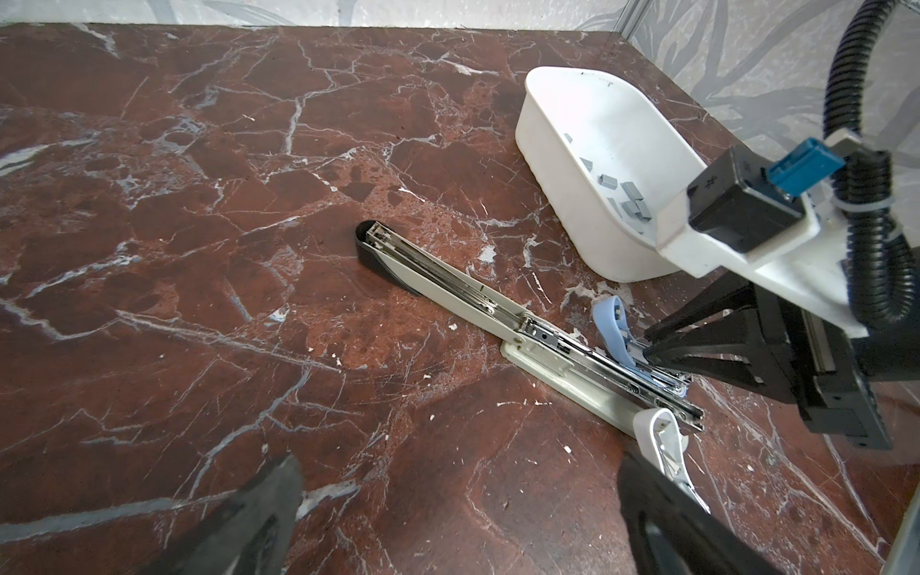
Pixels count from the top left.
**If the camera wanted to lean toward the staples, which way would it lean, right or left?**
right

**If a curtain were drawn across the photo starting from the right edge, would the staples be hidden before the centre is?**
yes

